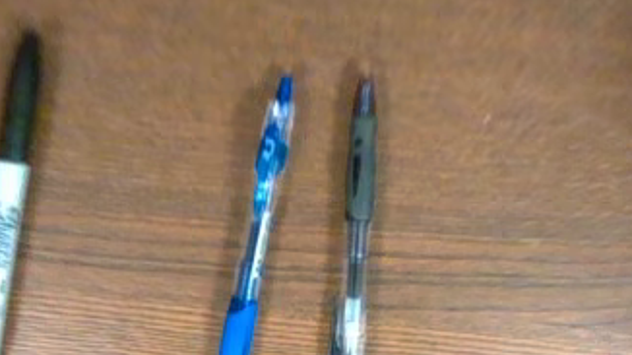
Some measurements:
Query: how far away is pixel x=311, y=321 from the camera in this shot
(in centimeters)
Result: 25.4 cm
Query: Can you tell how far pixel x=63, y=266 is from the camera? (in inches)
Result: 9.9 in
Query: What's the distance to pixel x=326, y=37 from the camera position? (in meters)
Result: 0.249 m
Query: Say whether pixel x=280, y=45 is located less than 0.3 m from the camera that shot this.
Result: yes
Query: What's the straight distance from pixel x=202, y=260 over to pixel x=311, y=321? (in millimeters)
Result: 50 mm
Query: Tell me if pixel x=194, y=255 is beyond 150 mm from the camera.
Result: yes
